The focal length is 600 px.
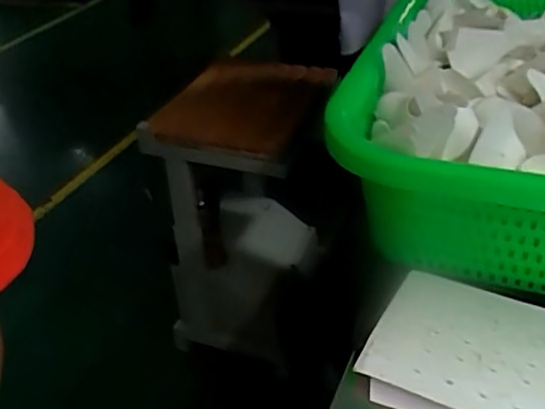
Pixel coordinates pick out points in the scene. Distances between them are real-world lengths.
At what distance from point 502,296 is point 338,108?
0.534 ft

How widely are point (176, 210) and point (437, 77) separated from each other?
73.4 cm

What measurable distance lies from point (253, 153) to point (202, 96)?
0.962 ft

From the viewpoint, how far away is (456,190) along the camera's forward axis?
33.9 centimetres

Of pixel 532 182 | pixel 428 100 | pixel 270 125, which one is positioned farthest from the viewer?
pixel 270 125

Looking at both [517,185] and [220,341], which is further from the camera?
[220,341]

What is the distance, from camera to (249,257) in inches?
53.78

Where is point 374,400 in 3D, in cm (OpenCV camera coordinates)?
(5.9, 11.4, 35.0)

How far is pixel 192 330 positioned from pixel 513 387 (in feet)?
3.446

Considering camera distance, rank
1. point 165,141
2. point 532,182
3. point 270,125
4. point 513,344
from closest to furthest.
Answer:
point 532,182
point 513,344
point 165,141
point 270,125

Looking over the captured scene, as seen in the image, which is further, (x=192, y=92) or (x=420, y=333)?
(x=192, y=92)

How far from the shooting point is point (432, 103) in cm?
39.8

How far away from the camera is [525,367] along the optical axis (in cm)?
34.5

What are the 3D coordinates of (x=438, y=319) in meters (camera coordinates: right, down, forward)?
(0.104, 0.072, 0.380)

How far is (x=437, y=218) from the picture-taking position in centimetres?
37.8

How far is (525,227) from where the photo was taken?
35.9 centimetres

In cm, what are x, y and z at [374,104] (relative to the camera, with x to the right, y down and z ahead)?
(7.2, -7.0, 42.4)

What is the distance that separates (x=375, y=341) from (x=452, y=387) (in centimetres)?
4.9

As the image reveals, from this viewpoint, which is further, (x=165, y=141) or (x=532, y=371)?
(x=165, y=141)

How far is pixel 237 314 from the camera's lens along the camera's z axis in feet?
4.176

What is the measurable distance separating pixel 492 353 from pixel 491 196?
9.5 centimetres

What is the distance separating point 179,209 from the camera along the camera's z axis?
3.655ft

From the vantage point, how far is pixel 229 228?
135.0cm
